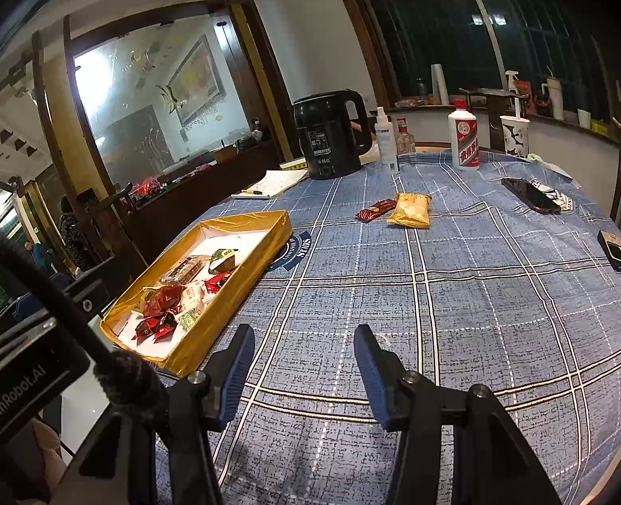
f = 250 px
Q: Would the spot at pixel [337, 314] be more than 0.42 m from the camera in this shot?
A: Nope.
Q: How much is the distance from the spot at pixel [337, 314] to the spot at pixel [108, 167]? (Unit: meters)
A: Approximately 1.533 m.
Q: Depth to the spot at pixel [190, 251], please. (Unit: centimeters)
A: Approximately 47.0 cm.
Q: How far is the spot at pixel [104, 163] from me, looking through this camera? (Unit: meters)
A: Approximately 0.978 m.
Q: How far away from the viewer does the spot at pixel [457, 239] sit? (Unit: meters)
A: Approximately 0.296 m.
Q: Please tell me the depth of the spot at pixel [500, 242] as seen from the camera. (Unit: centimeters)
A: Approximately 26.5 cm.
